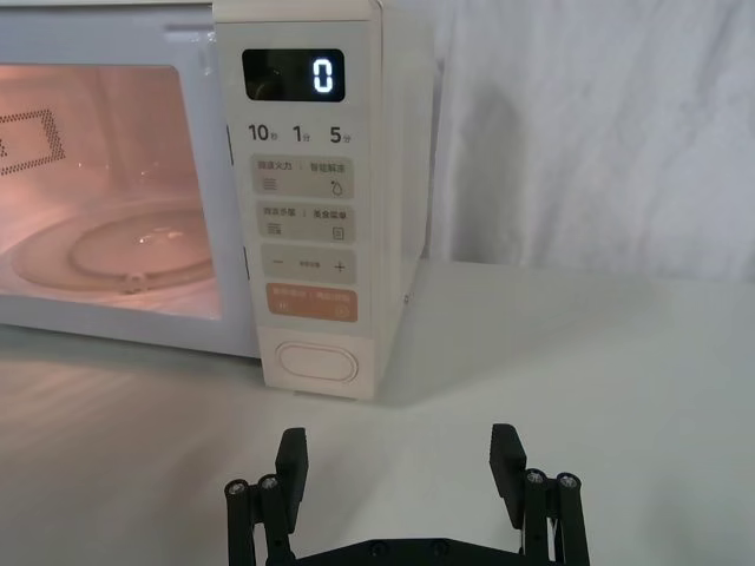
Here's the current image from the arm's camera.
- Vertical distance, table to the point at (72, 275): 1.9 inches
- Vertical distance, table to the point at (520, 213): 1.5 inches
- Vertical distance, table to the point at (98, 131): 5.2 inches
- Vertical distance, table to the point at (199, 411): 0.0 inches
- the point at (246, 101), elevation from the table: 8.2 inches
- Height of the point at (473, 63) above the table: 8.3 inches
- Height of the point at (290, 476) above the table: 4.8 inches
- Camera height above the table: 9.4 inches
